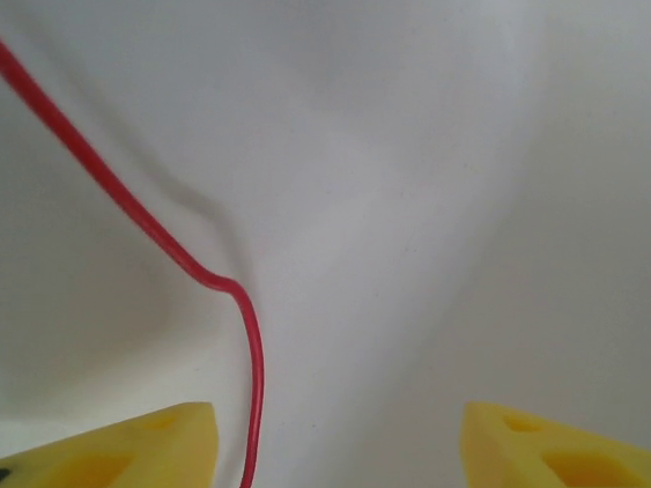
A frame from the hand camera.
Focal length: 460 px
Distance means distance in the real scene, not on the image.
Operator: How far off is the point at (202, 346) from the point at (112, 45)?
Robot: About 6.5 cm.
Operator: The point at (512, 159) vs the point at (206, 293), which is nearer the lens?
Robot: The point at (206, 293).
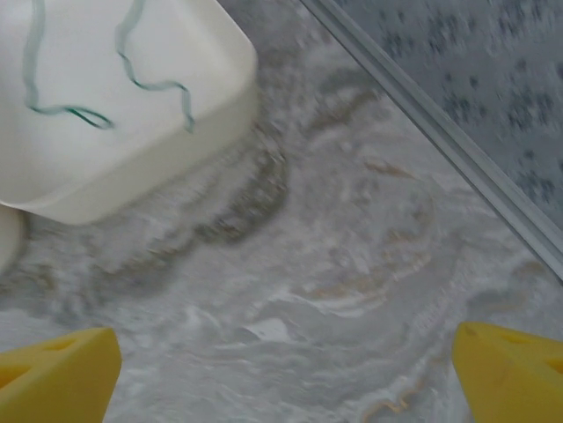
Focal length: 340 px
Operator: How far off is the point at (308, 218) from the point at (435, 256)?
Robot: About 11.8 cm.
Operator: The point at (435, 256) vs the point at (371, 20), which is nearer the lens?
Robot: The point at (435, 256).
